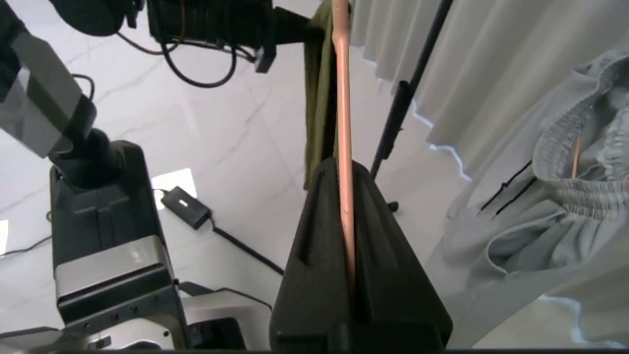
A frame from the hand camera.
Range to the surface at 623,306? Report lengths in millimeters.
It's about 1018 mm away.

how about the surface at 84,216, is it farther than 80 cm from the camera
no

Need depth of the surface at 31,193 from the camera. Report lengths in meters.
Roughly 1.352 m from the viewpoint.

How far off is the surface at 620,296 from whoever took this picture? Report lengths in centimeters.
About 102.2 cm.

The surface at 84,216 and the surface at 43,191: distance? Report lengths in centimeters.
Close to 117.6 cm.

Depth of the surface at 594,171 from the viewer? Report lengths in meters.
Somewhere near 0.420 m.

